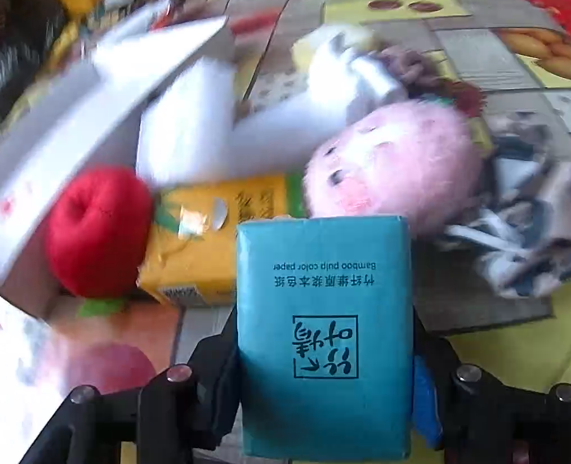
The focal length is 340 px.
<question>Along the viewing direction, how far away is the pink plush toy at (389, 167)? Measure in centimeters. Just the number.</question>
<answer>10.9</answer>
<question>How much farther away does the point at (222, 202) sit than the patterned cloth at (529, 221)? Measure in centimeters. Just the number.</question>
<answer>5.5</answer>
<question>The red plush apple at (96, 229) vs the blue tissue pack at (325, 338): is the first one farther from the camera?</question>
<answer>yep</answer>
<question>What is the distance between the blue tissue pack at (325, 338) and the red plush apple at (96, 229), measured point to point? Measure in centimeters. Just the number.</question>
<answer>10.9</answer>
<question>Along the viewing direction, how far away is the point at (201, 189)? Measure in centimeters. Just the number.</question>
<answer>14.8</answer>
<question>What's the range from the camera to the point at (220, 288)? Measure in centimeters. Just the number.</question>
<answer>13.0</answer>
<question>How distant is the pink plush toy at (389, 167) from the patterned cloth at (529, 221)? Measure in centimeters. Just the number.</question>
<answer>5.0</answer>
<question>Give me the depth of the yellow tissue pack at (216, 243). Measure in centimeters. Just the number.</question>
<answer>13.3</answer>
